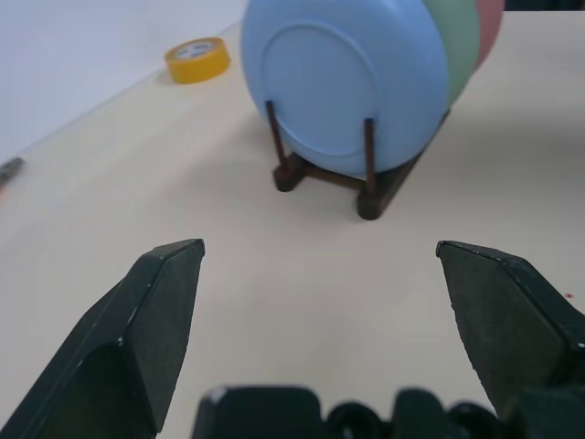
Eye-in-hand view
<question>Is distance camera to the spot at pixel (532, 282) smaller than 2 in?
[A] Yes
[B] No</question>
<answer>[B] No</answer>
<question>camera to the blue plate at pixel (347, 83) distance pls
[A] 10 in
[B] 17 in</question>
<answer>[A] 10 in</answer>
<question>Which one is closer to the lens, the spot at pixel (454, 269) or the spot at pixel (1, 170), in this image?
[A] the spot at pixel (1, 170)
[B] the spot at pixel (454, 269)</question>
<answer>[B] the spot at pixel (454, 269)</answer>
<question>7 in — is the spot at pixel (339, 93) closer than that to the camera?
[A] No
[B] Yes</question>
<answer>[A] No</answer>
